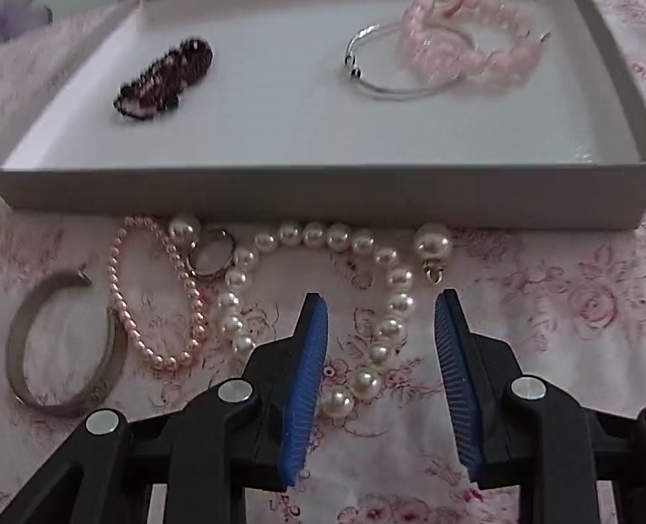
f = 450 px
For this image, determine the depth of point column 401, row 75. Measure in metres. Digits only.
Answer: 0.204
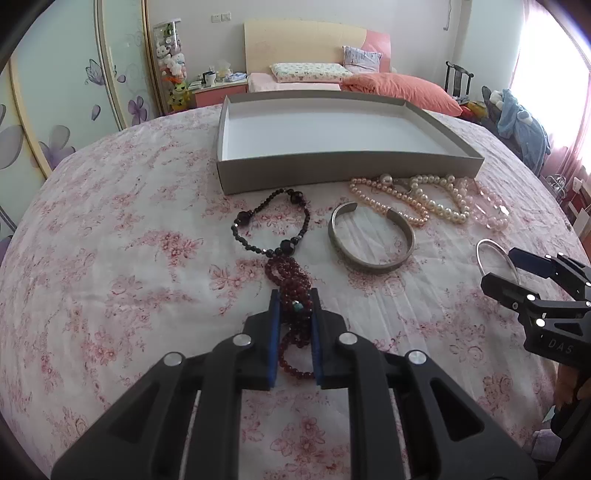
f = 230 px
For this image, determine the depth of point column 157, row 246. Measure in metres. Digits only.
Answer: 0.153
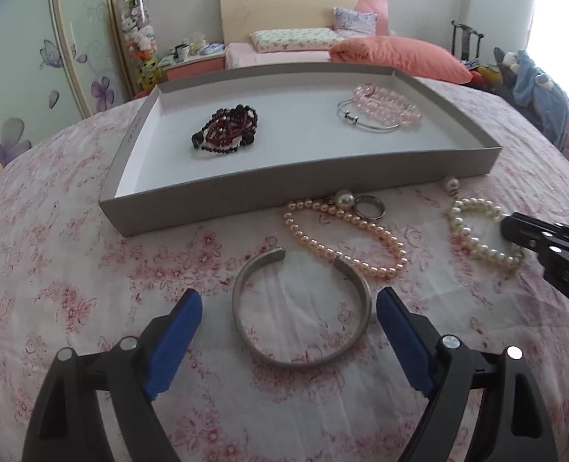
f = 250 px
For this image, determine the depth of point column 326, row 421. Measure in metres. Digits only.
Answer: 0.086
